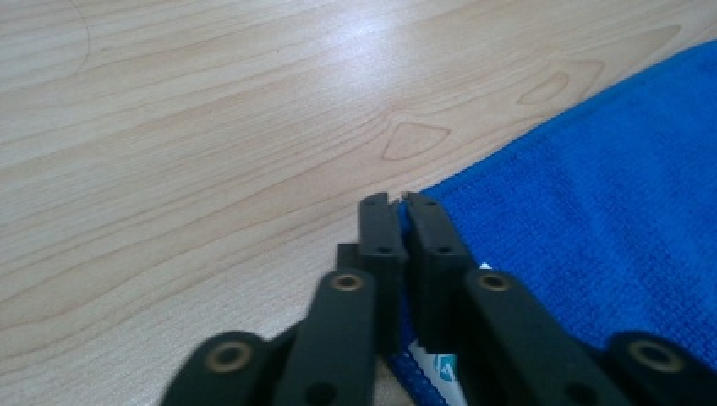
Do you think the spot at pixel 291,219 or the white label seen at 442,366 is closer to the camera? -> The white label seen at 442,366
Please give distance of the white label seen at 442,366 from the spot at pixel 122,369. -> About 77 mm
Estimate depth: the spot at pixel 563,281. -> About 94 mm
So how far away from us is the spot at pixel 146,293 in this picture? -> About 99 mm
